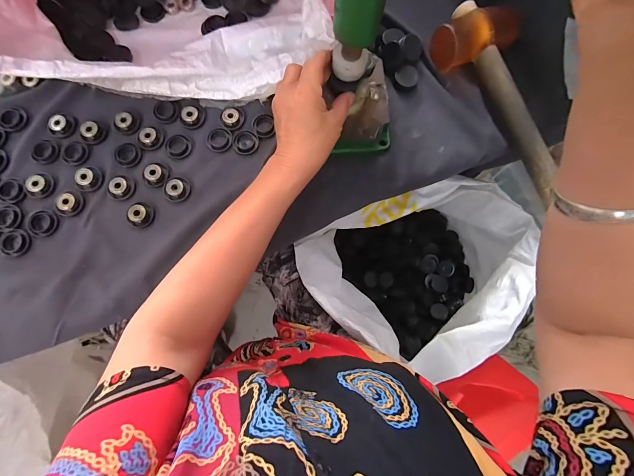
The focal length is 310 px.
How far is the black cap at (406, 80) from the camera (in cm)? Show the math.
Edges: (406, 64), (406, 92)
True size ≈ 3.8 cm
Size in the image = 92 − 64 = 28 px
Distance = focal length × true size / size in the image = 310 × 3.8 / 28 = 42.1 cm
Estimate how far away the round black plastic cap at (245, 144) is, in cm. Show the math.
Edges: (232, 143), (259, 143)
True size ≈ 3.5 cm
Size in the image = 259 − 232 = 27 px
Distance = focal length × true size / size in the image = 310 × 3.5 / 27 = 40.2 cm
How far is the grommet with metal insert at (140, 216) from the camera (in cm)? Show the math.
Edges: (126, 215), (154, 215)
True size ≈ 3.6 cm
Size in the image = 154 − 126 = 28 px
Distance = focal length × true size / size in the image = 310 × 3.6 / 28 = 39.9 cm
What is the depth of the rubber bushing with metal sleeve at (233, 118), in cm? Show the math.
Edges: (220, 119), (244, 119)
True size ≈ 3.2 cm
Size in the image = 244 − 220 = 24 px
Distance = focal length × true size / size in the image = 310 × 3.2 / 24 = 41.3 cm
